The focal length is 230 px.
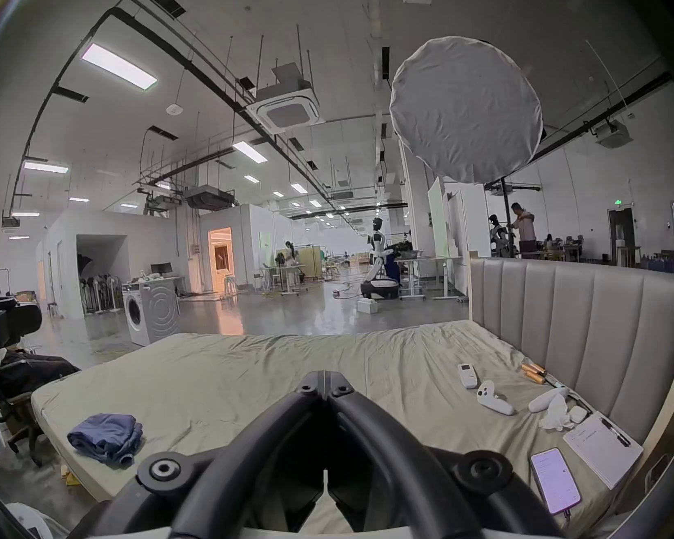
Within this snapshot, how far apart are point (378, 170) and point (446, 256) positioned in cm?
534.6

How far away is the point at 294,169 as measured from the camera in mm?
7618

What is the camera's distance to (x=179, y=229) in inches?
277.09

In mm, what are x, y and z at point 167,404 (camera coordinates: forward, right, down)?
(536, -553, 445)

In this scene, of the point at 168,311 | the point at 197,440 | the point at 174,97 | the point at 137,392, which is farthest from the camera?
the point at 174,97

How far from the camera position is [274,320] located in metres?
3.60

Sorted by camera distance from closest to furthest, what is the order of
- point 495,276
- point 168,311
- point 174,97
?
point 495,276, point 168,311, point 174,97

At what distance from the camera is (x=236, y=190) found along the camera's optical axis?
299.63 inches

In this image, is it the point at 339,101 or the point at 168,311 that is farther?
the point at 339,101

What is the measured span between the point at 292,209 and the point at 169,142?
5.01m

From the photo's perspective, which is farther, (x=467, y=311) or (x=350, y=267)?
(x=350, y=267)

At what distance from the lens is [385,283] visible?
4.25 metres

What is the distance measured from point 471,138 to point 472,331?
3.235ft

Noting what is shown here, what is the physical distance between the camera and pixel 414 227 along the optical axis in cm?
596.0

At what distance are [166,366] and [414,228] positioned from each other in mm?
6149

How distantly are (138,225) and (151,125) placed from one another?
330.4 centimetres

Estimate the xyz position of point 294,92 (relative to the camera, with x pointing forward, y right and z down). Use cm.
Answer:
(262.7, -56.4, -252.4)

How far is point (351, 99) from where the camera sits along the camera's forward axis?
5.30 metres

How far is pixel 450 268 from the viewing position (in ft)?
14.10

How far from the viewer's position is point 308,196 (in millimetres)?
8076

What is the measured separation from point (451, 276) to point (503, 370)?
4.11 m

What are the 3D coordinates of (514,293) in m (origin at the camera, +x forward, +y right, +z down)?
(0.723, 0.683, 0.089)

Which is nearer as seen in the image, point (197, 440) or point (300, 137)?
point (197, 440)
